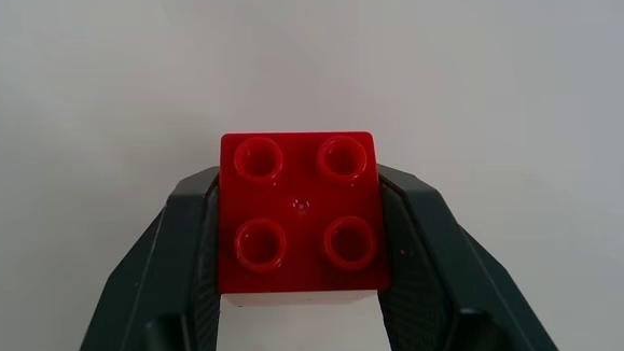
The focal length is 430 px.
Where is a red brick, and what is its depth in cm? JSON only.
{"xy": [299, 212], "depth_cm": 8.1}
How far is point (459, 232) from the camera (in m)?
0.07
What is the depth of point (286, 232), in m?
0.08
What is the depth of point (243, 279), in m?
0.08
